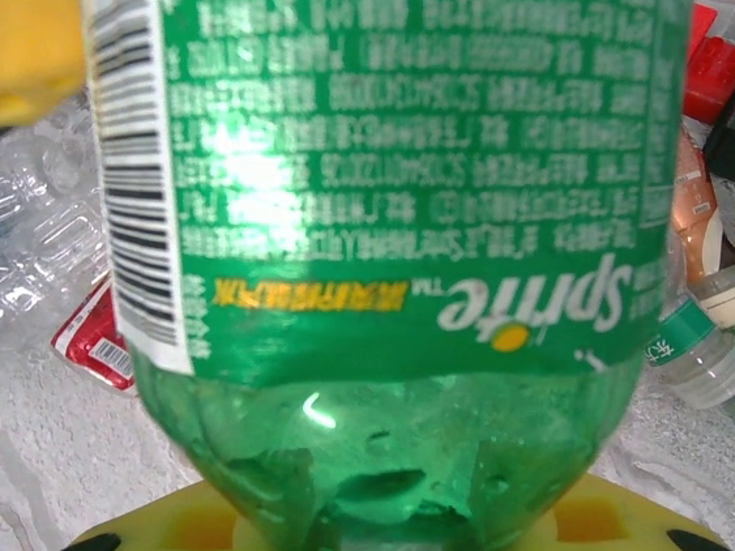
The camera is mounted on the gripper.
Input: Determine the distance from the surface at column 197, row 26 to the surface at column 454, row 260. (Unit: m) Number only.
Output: 0.032
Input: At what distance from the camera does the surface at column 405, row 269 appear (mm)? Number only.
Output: 50
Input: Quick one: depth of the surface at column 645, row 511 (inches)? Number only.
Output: 2.6
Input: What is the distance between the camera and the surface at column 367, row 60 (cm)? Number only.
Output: 4.7
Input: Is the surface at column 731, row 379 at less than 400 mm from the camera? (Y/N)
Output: Y
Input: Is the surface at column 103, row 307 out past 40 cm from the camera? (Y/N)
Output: N
